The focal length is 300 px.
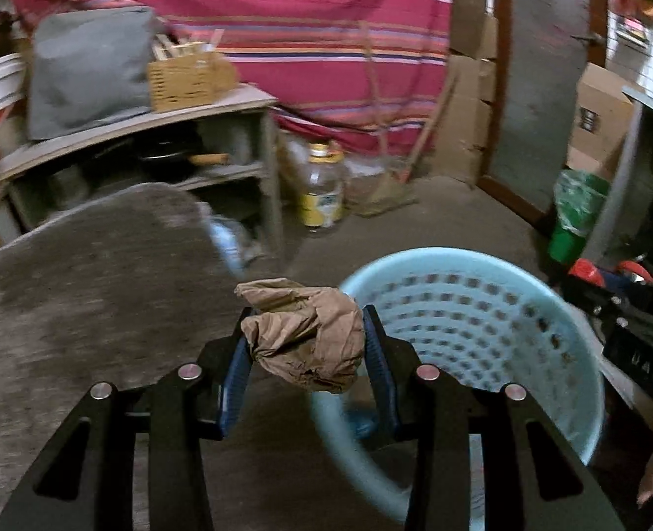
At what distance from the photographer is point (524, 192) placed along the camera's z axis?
4.155 feet

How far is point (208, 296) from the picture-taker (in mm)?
241

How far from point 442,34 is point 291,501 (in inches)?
65.10

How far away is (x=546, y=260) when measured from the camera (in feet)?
3.542

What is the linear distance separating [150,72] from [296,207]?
29.06 inches

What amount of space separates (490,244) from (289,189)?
869 mm

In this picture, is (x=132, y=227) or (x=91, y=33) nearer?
(x=132, y=227)

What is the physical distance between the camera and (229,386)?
75mm

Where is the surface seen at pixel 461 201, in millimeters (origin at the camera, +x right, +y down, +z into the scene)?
(693, -314, 1413)

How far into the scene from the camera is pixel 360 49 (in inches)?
39.74

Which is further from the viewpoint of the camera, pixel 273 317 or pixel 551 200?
pixel 551 200

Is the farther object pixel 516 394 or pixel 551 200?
pixel 551 200

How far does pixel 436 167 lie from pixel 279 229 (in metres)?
1.108

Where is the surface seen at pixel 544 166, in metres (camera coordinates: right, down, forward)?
(1.036, -0.434, 1.105)

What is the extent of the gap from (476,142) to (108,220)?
1645 mm

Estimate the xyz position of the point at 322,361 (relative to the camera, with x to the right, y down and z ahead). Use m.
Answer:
(-0.001, 0.033, 0.102)

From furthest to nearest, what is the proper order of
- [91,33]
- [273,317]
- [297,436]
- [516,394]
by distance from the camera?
[91,33] → [297,436] → [273,317] → [516,394]

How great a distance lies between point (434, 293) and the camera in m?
0.308

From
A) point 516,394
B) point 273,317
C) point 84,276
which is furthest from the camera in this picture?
point 84,276

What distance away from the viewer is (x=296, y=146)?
116.8 centimetres

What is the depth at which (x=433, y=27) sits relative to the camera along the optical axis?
1.035 metres

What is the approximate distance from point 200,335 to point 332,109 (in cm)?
115.5

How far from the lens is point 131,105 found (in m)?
0.566
